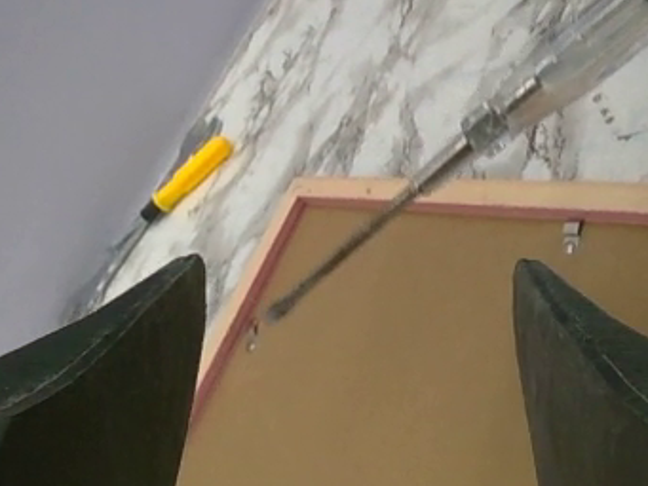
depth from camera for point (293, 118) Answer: approximately 23.3 inches
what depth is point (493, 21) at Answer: approximately 18.7 inches
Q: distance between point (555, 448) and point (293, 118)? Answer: approximately 19.7 inches
